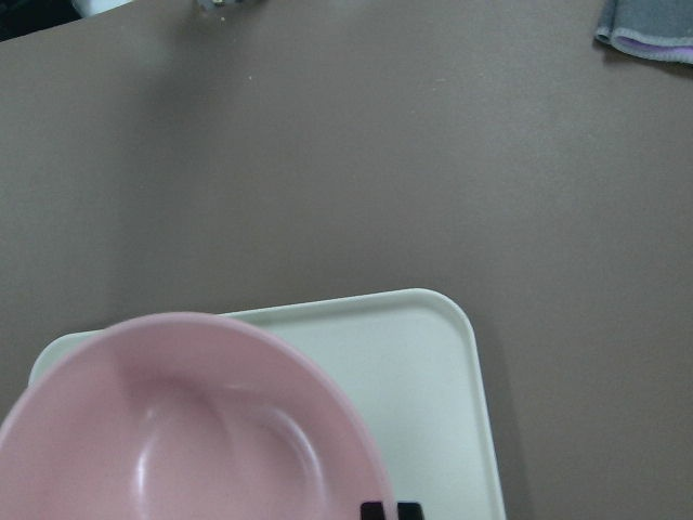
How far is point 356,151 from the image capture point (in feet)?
1.10

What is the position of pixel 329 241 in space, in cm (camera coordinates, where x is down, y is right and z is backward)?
(-1.1, -1.1, -32.2)

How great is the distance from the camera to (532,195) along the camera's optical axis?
30.6 cm

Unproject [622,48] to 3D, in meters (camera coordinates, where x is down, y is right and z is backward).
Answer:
(-0.133, 0.174, -0.315)

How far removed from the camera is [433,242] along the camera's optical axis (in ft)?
1.02

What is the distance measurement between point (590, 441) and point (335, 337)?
15.2 centimetres

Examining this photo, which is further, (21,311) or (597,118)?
(21,311)

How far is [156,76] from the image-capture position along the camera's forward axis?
37.9cm

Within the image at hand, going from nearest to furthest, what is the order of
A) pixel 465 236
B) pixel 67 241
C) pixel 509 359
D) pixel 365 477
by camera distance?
pixel 365 477 < pixel 509 359 < pixel 465 236 < pixel 67 241

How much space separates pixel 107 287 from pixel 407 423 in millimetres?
220

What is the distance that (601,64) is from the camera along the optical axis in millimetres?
317

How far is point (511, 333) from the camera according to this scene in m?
0.29

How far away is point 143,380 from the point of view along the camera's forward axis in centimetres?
20.7

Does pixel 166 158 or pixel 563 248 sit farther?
pixel 166 158

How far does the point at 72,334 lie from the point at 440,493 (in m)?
0.26

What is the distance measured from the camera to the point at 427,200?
317 millimetres

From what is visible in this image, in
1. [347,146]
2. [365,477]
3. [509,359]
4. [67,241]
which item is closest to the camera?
[365,477]

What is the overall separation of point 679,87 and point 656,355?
16.5 centimetres

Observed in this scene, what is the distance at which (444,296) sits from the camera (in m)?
0.30

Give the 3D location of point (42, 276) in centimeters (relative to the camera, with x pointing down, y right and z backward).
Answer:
(1.3, -21.6, -35.5)

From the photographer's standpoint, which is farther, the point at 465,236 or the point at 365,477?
the point at 465,236

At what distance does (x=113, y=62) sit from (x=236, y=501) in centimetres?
34.0

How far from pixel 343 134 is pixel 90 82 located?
211 mm
